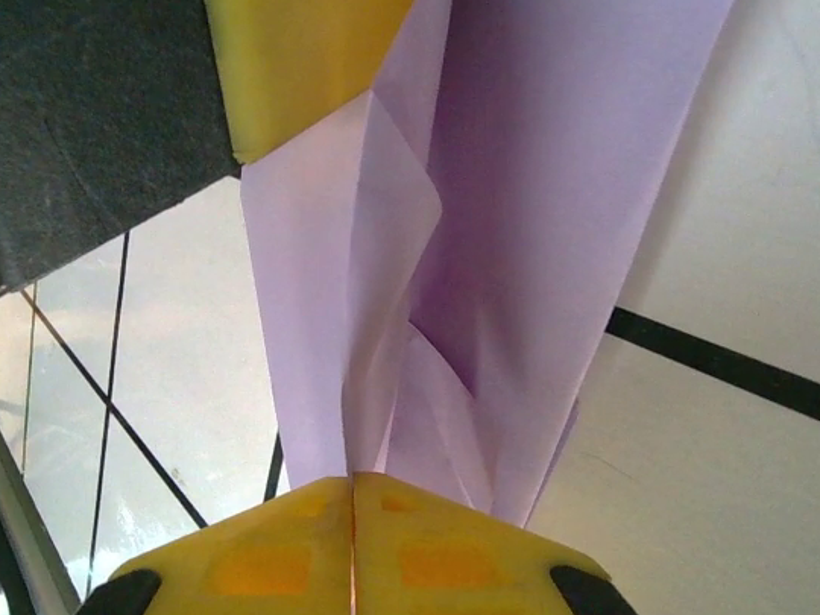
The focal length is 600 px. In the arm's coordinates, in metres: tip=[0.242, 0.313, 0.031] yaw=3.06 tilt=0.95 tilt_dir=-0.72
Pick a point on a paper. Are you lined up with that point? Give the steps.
Paper: pixel (445, 233)
Spot straight below the gripper: (431, 482)
Error right in the picture ≈ 0.004 m
Error up in the picture ≈ 0.044 m
Picture right, in the arm's axes = (cos(yaw), sin(yaw)) = (cos(3.06), sin(3.06)) = (-0.997, 0.082)
Picture up, in the arm's axes = (-sin(yaw), cos(yaw)) = (-0.082, -0.997)
Move = error right × picture right + error up × picture up = 0.004 × (-0.997, 0.082) + 0.044 × (-0.082, -0.997) = (-0.008, -0.044) m
New position = tip + move = (0.242, 0.313) + (-0.008, -0.044) = (0.234, 0.269) m
Distance to move = √((-0.008)² + (-0.044)²) = 0.045 m
Lined up (within 0.02 m)? 0.045 ≥ 0.02, so no
